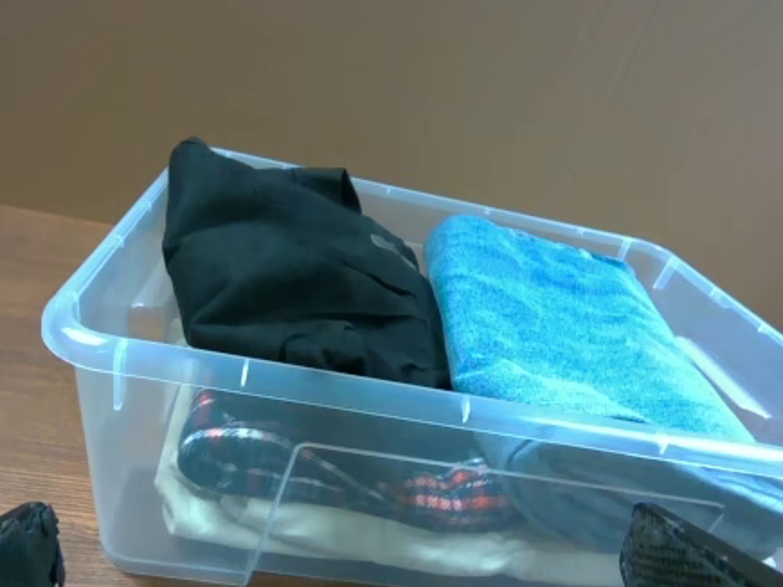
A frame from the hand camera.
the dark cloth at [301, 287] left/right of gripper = left
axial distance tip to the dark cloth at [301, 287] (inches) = 7.3
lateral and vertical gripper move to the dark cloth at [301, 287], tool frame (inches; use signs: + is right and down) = (-0.8, 1.3)
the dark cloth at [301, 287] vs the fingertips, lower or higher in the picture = higher
